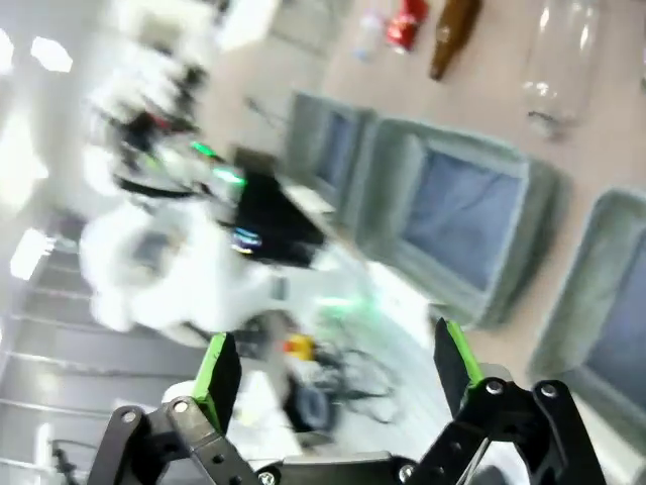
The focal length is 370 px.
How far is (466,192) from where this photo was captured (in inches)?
20.39

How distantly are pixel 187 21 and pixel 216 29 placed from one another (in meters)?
0.43

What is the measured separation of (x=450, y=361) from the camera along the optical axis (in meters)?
0.12

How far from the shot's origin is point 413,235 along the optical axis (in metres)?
0.60

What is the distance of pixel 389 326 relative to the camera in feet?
2.72

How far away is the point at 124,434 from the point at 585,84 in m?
0.55

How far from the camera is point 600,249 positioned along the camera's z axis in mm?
303

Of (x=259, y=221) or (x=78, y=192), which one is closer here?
(x=259, y=221)

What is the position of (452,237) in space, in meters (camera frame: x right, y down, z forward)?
(0.196, -0.018, 0.535)

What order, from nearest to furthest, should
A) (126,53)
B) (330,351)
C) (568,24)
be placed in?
(568,24) → (330,351) → (126,53)

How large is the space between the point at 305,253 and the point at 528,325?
2.25 m

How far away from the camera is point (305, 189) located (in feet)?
2.83

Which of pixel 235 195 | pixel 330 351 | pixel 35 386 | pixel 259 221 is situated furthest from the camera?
pixel 35 386

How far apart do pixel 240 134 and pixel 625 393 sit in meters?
1.94

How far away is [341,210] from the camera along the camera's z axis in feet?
2.22

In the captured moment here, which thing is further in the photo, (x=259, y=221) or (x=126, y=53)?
(x=126, y=53)

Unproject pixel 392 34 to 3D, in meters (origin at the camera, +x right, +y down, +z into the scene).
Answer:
(0.140, -0.436, 0.652)

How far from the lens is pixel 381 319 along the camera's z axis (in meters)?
0.86

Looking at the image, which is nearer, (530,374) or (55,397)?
(530,374)

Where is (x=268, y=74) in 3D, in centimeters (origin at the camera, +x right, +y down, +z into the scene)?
(-30.1, -97.8, 188.1)

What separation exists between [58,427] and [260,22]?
3808 millimetres

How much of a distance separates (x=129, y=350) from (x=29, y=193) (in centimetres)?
254.4

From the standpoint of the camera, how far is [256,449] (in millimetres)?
1042
